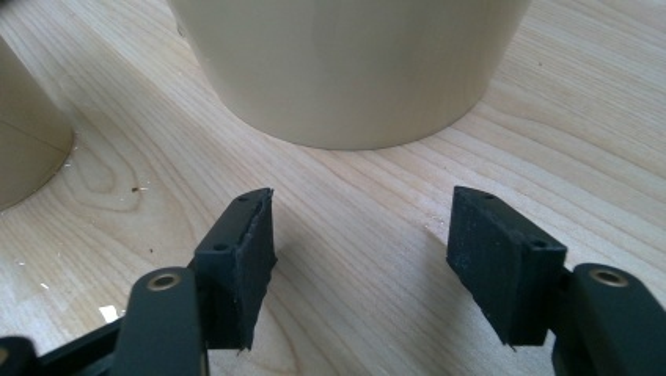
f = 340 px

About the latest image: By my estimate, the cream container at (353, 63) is 9 cm from the camera.
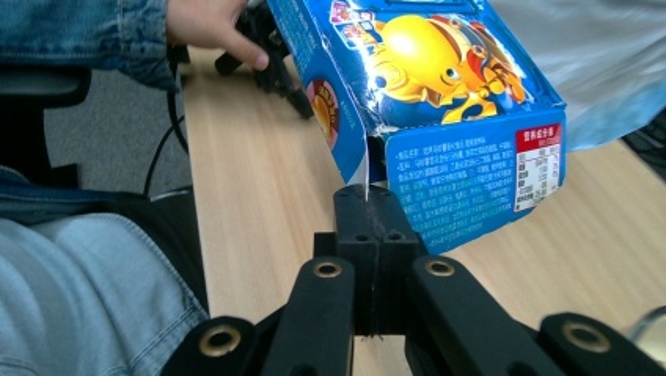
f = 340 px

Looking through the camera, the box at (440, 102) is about 14 cm away.
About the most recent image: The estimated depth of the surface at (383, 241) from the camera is 8 cm.
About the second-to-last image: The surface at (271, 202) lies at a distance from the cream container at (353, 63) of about 4 cm.
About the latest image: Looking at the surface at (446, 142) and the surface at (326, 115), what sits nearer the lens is the surface at (446, 142).
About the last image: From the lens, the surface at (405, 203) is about 12 cm away.
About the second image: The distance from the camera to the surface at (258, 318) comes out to 28 cm.
